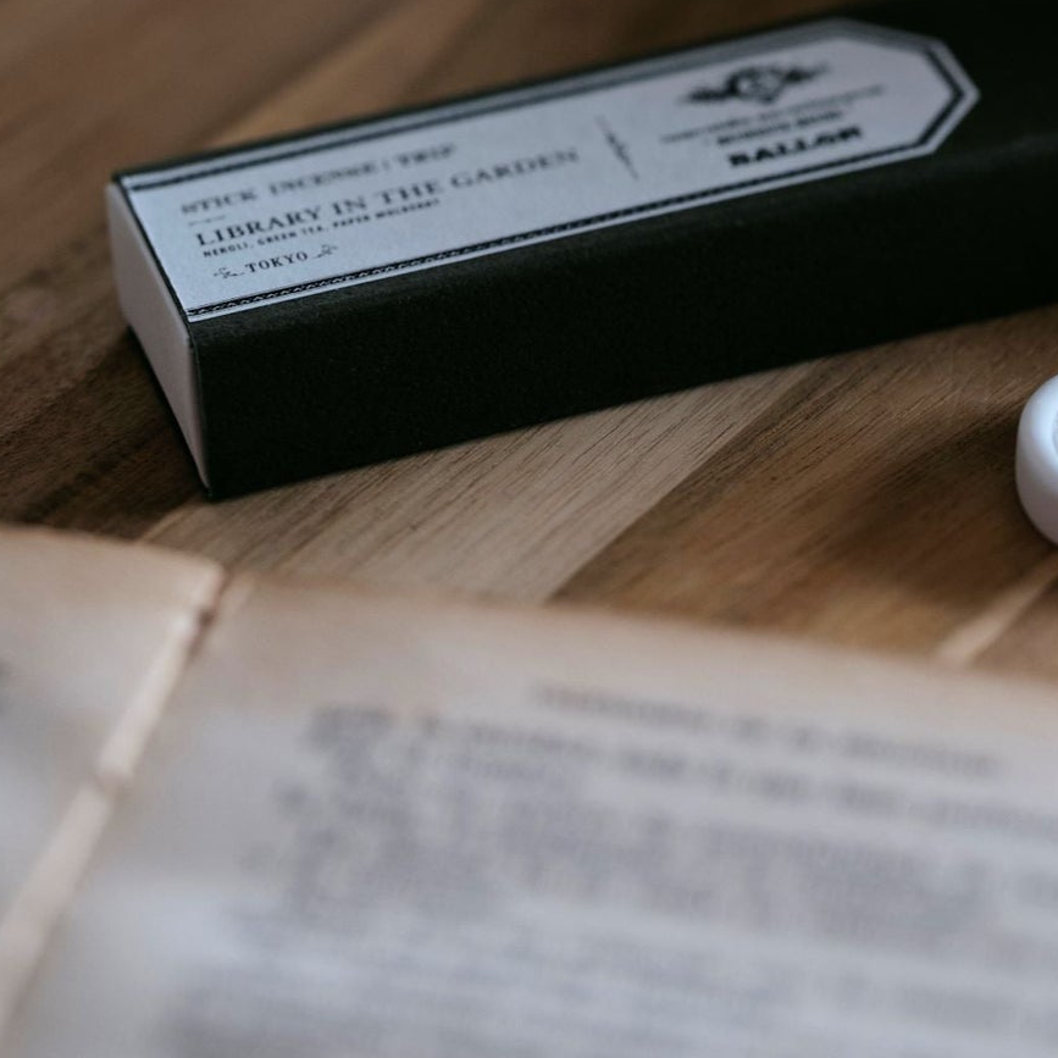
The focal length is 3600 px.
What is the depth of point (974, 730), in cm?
30.2
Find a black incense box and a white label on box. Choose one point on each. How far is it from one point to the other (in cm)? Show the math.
Black incense box: at (698, 212), depth ≈ 36.0 cm
White label on box: at (546, 161), depth ≈ 36.9 cm
Difference across the image ≈ 1.7 cm
Depth difference = 36.9 − 36.0 = 0.9 cm
Distance = √(difference across the image² + depth difference²) = √(1.7² + 0.9²) = 1.9 cm
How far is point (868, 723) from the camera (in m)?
0.303
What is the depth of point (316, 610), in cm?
31.7
